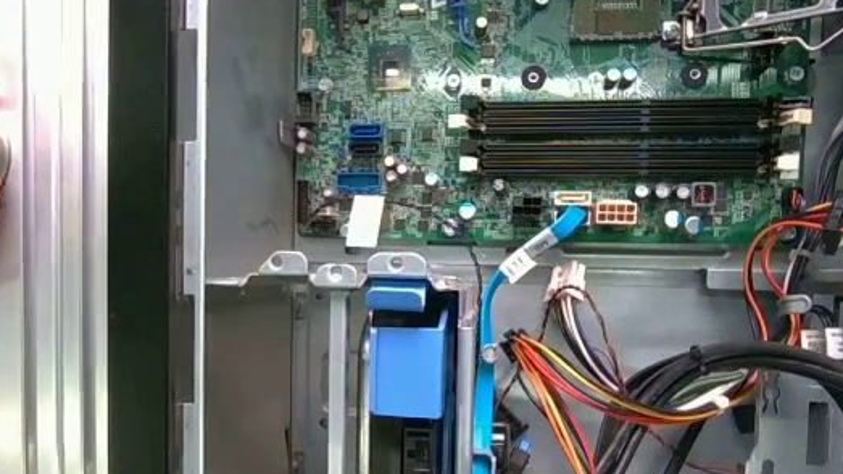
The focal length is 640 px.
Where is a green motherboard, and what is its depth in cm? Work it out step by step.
Pixel: (531, 15)
Endpoints: (298, 73), (808, 73)
Size in the image = 808 - 298 = 510 px
True size ≈ 24.3 cm
Distance = focal length * true size / size in the image = 640 * 24.3 / 510 = 30.5 cm
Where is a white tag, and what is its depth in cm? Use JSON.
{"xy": [366, 212], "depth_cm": 27.1}
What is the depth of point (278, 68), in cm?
30.9
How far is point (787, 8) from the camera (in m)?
0.289
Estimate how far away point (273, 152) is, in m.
0.307
